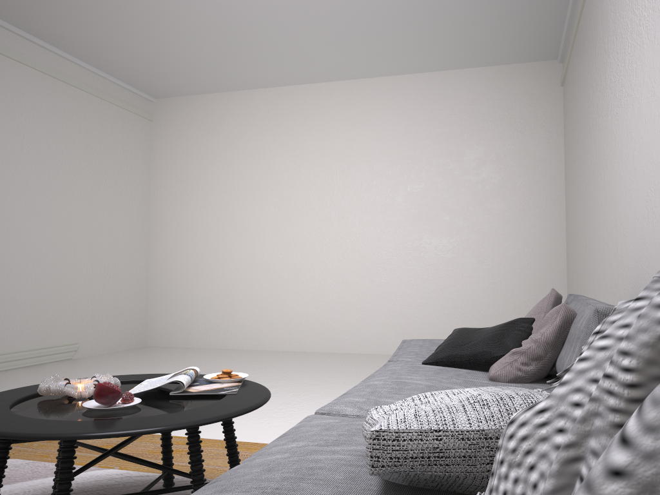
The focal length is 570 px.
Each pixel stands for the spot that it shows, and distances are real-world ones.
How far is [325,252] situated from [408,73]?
7.51 feet

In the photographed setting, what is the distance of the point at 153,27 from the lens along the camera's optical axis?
537cm

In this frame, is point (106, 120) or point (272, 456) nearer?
point (272, 456)

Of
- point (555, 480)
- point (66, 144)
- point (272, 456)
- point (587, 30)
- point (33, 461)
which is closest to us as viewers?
point (555, 480)

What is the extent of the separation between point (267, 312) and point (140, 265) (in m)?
1.76

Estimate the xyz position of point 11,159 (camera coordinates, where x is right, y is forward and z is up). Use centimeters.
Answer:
(-320, 537, 83)

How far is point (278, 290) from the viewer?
6.87 m

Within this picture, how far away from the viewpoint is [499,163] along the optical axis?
6258 mm

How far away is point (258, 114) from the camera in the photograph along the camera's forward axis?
707cm

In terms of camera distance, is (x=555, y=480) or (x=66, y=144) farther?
(x=66, y=144)

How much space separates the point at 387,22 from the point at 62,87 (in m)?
3.46

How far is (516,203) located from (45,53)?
512cm

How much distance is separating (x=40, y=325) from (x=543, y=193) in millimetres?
5330

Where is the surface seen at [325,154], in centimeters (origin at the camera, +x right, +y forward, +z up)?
(-33, 681, 112)

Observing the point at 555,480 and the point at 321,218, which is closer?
the point at 555,480

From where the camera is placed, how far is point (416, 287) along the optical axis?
6425mm

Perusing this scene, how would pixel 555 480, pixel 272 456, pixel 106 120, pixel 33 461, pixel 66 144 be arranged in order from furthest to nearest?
pixel 106 120 → pixel 66 144 → pixel 33 461 → pixel 272 456 → pixel 555 480

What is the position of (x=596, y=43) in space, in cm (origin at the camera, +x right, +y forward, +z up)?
(160, 376, 135)

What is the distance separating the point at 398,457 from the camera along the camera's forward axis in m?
0.87

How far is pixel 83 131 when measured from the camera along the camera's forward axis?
6274mm

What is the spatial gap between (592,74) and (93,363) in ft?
17.0

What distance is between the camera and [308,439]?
52.7 inches

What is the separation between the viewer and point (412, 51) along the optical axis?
5.93m
